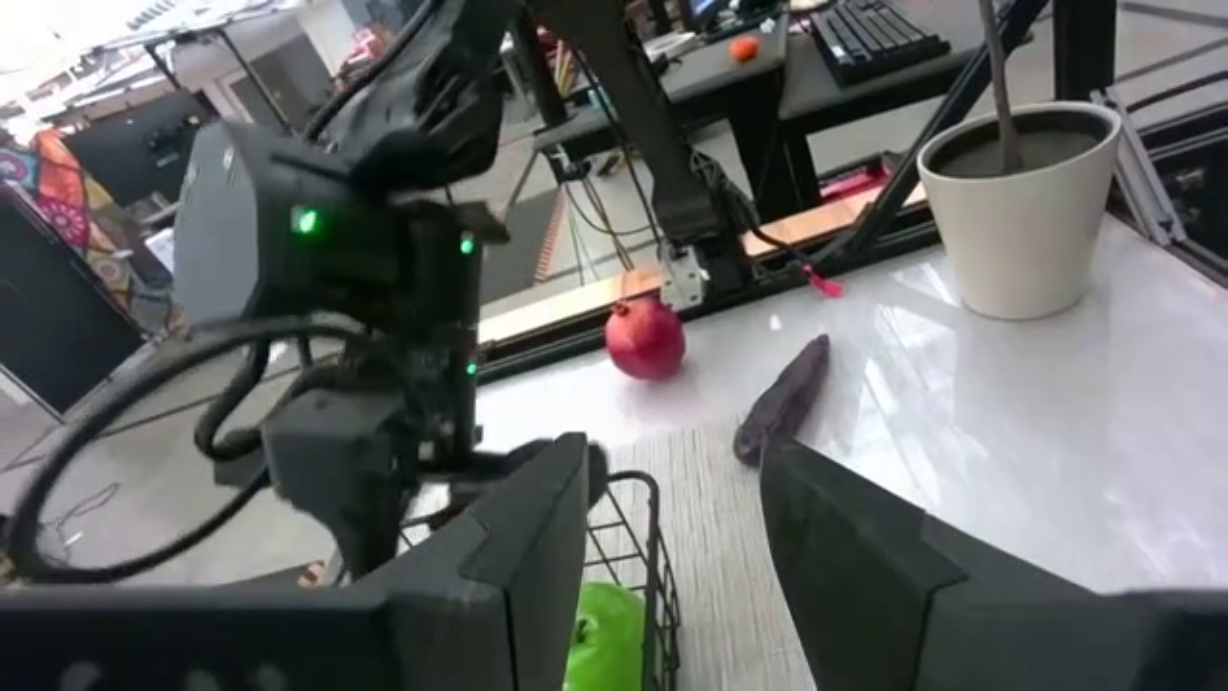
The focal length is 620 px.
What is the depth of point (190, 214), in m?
0.23
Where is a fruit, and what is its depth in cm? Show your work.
Position in the image: (645, 342)
Edges: (644, 296), (644, 379)
Span in the image = 379 - 296 = 83 px
Actual span ~ 8.1 cm
Depth = focal length * actual span / span in the image = 620 * 8.1 / 83 = 60.5 cm
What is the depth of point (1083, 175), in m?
0.43
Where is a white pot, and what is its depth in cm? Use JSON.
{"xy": [1021, 219], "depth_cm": 44.8}
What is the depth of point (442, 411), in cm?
28.6
